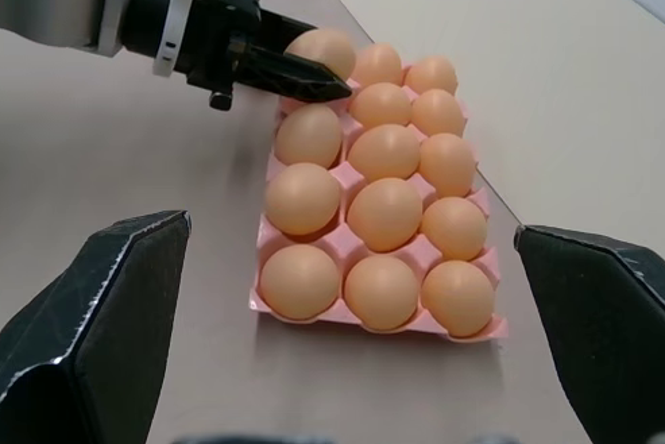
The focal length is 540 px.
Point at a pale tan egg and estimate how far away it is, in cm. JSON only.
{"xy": [300, 278], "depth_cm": 27.1}
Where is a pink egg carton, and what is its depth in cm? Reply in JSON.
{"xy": [335, 238], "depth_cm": 29.6}
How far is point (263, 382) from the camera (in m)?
0.275
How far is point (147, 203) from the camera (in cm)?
33.4
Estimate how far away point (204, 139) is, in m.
0.379
